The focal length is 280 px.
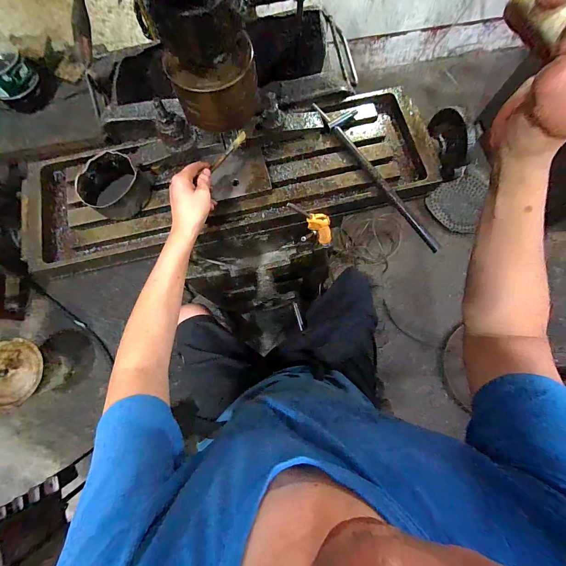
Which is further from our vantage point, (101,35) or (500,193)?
(101,35)

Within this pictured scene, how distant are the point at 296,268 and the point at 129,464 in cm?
76.1

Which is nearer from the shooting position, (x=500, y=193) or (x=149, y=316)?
(x=500, y=193)

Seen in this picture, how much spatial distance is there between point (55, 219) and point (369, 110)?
2.274 ft

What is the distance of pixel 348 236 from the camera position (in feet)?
4.709

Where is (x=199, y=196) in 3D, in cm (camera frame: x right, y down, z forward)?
(-12.6, -13.1, 41.9)

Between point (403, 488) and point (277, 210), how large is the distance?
461 mm

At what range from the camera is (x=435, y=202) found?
1.491 m

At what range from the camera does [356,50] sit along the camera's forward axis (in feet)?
5.179

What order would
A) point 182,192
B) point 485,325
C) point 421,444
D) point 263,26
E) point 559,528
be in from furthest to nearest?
point 263,26 > point 182,192 > point 485,325 > point 421,444 > point 559,528

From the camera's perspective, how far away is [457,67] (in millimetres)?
1780

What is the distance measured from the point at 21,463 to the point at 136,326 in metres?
1.479

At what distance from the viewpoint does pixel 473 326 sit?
1.102 feet

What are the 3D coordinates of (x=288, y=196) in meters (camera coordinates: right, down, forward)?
(0.011, -0.168, 0.538)

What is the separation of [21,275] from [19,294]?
9.9 cm

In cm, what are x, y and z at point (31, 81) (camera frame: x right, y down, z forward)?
(-96.6, -77.7, 106.6)

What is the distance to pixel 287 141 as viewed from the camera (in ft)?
1.856

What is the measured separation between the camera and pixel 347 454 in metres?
0.251

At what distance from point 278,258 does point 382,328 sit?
753mm

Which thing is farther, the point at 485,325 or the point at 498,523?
the point at 485,325

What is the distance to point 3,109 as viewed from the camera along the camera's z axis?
109.6 centimetres

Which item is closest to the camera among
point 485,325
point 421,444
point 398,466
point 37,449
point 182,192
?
point 398,466

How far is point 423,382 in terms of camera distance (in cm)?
127.2
